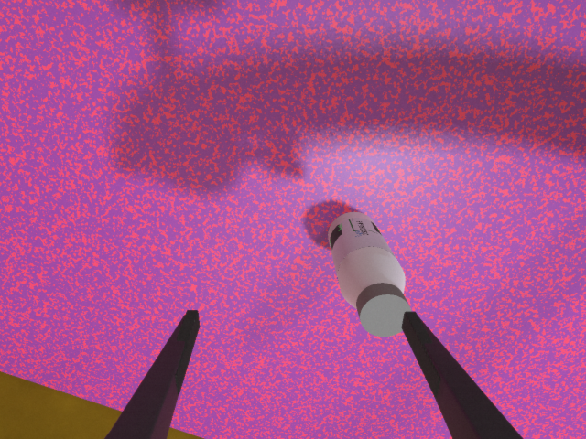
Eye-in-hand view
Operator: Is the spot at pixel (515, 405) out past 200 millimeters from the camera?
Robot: Yes
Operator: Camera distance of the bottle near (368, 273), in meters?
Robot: Approx. 0.227 meters
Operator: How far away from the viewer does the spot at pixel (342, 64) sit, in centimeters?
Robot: Approx. 27.3 centimeters
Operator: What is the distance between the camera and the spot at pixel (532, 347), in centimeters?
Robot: Approx. 37.0 centimeters
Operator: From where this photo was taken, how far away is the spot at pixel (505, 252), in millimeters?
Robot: Approx. 331 millimeters
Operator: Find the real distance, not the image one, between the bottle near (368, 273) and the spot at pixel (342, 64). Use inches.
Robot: Approx. 6.4 inches
